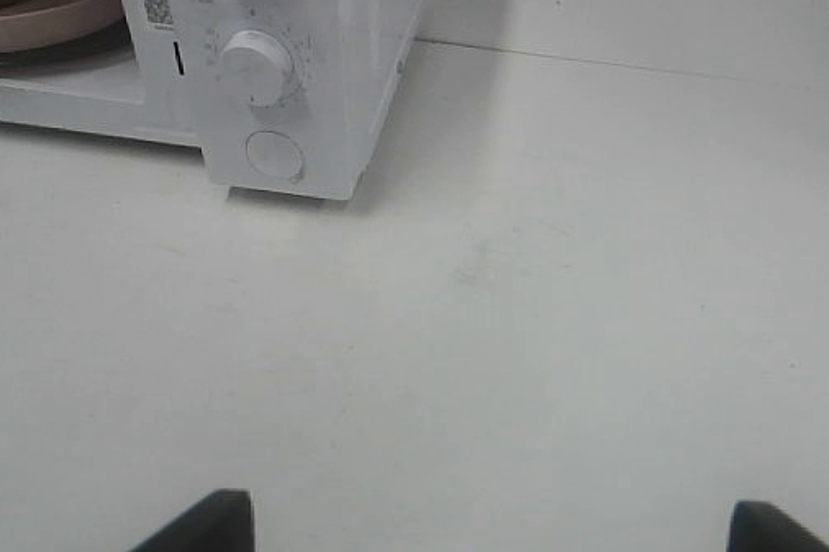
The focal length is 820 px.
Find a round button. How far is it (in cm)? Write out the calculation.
Pixel: (276, 156)
Endpoints: (247, 151), (302, 158)
Size in the image = √((302 - 247)² + (158 - 151)²) = 55 px
Real size ≈ 3.3 cm
Distance from the camera = focal length × real size / size in the image = 820 × 3.3 / 55 = 49.2 cm
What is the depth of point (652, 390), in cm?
44.6
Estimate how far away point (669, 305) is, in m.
0.491
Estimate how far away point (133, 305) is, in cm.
46.4
